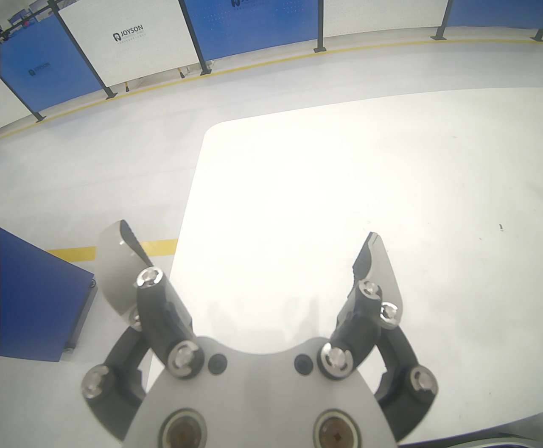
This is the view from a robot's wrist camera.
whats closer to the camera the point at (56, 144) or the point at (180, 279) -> the point at (180, 279)
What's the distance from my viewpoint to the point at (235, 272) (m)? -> approx. 0.29 meters
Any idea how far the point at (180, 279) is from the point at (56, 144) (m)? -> approx. 3.41 meters
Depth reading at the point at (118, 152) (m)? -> approx. 1.95 meters
